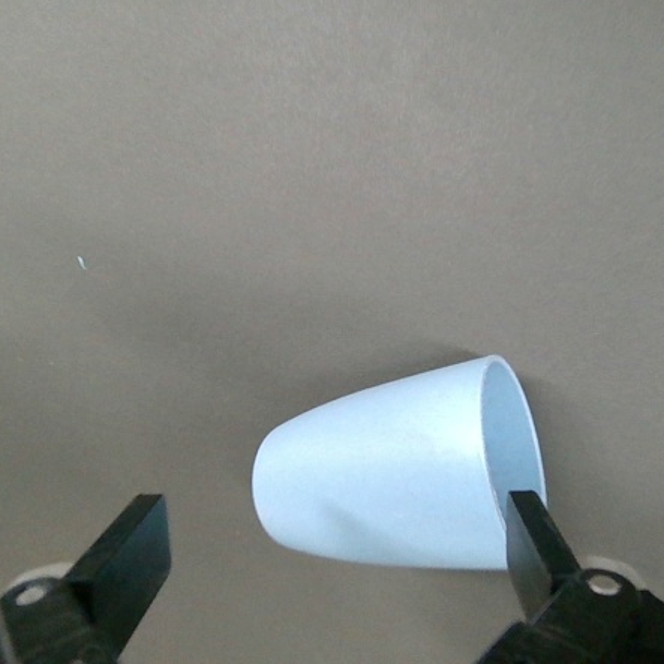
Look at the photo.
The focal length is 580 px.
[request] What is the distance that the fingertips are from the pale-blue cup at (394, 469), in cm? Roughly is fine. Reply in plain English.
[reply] 4 centimetres away.
